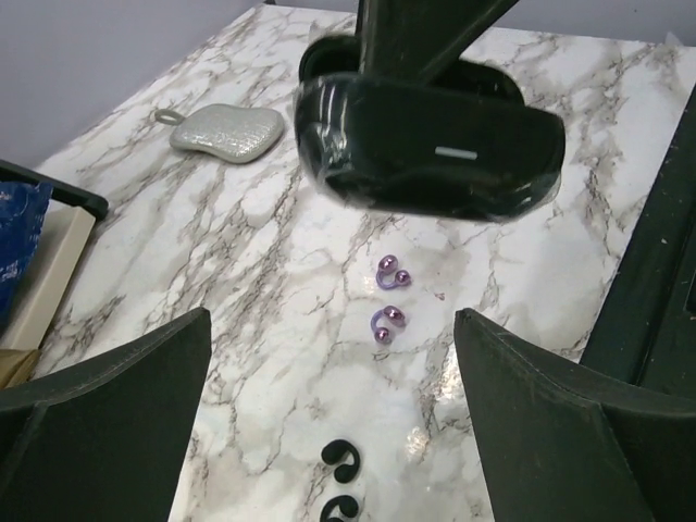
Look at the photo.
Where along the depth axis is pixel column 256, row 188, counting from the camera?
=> 0.468 meters
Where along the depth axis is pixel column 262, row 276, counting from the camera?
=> 0.392 meters
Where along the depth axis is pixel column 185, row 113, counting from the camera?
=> 0.598 meters
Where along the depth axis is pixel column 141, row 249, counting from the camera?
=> 0.447 meters
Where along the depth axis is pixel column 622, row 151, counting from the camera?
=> 0.395 meters
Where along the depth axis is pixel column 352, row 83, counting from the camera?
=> 0.085 meters
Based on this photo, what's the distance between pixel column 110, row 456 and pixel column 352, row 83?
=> 0.091 meters
